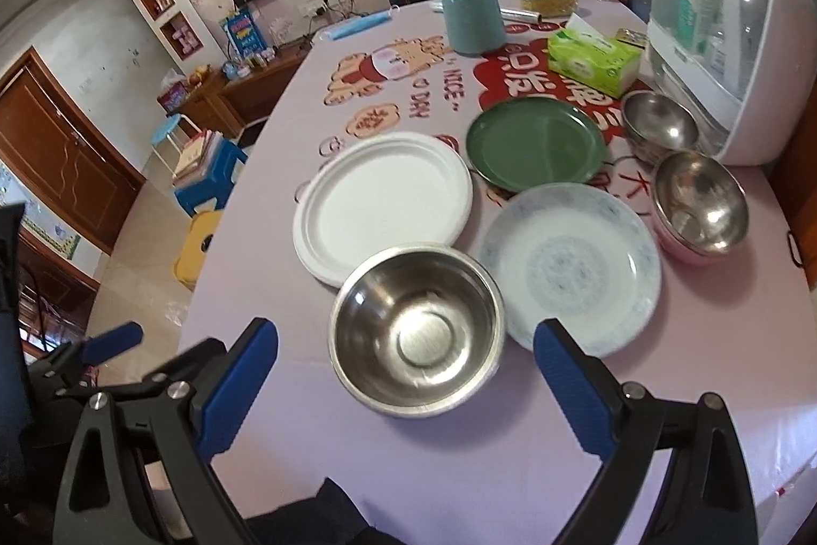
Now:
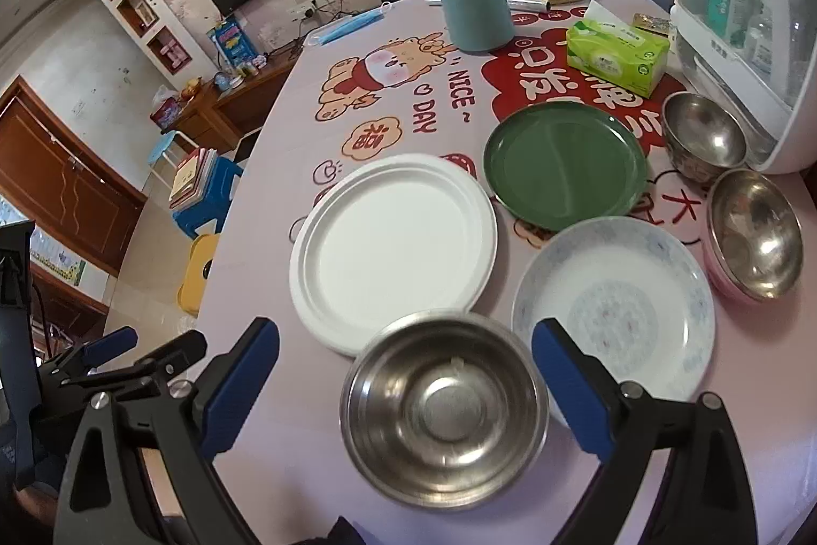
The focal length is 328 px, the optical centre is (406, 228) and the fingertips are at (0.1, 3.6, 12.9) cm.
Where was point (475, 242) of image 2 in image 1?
[453, 201]
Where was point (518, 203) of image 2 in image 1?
[492, 174]
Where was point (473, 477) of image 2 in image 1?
[441, 392]
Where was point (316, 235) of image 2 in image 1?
[318, 196]
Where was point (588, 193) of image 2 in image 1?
[552, 168]
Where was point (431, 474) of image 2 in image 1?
[405, 392]
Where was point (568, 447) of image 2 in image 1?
[531, 378]
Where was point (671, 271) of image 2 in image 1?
[621, 231]
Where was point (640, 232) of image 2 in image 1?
[594, 198]
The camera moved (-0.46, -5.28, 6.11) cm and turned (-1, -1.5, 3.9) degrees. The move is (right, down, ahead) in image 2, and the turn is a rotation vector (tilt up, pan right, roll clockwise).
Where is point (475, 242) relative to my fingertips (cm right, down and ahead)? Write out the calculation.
Match in image 1: (453, 201)
Lens distortion: small
Without the rotation = (453, 201) rotated by (1, 1.5, -3.9) degrees = (460, 192)
Shift in y = 192 - 242 = -50 px
Pixels from centre = 192 - 228 = -36 px
Depth = (focal length × move down - pixels from centre × move ahead) / shift = (328 × (-5.28) - (-36) × 6.11) / (-50) = (-1731.84 - (-219.96)) / (-50) = -1511.88 / (-50) = 30.2 cm
Right of the camera ≈ 6.5 cm
Down from the camera ≈ 1.4 cm
Offset = (right, down, depth) - fingertips = (6.5, 1.4, 30.2) - (0.1, 3.6, 12.9) = (6.4, -2.2, 17.3) cm
Is that point where the fingertips would close? no
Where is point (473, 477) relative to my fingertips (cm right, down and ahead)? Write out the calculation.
Match in image 1: (441, 392)
Lens distortion: too large to triangulate
Estimated depth ≈ 18.1 cm
Right of the camera ≈ 4.9 cm
Down from the camera ≈ 17.9 cm
Offset = (right, down, depth) - fingertips = (4.9, 17.9, 18.1) - (0.1, 3.6, 12.9) = (4.8, 14.3, 5.2) cm
Is that point where the fingertips would close? no
